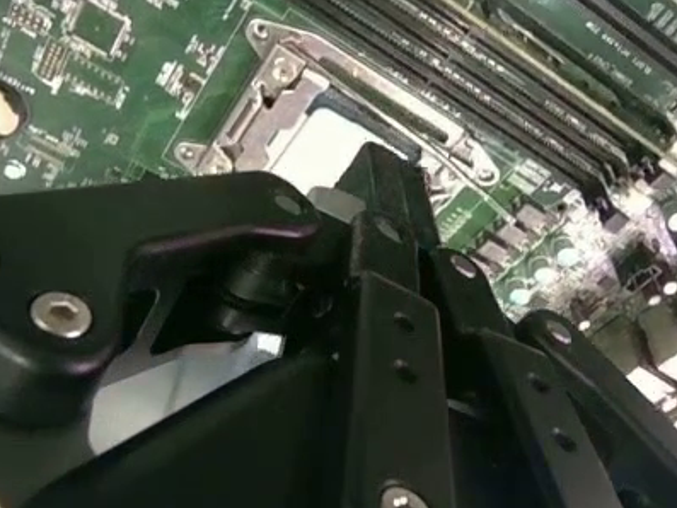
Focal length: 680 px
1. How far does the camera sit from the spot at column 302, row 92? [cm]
22.2
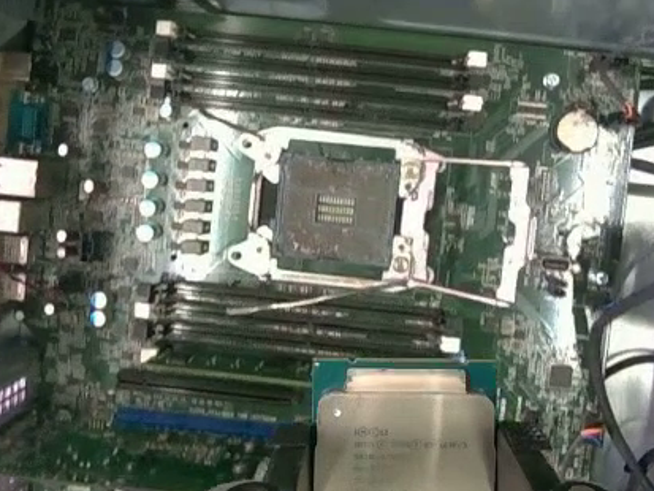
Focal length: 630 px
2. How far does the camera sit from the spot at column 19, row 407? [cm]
32.0
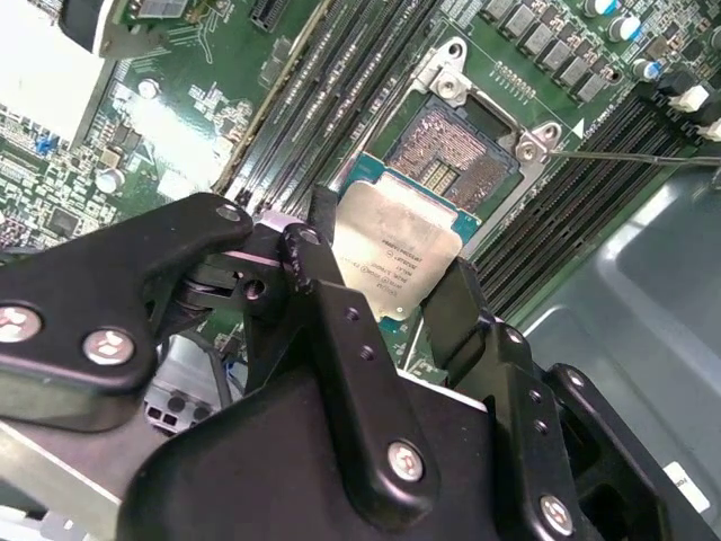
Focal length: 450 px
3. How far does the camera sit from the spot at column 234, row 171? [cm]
19.8
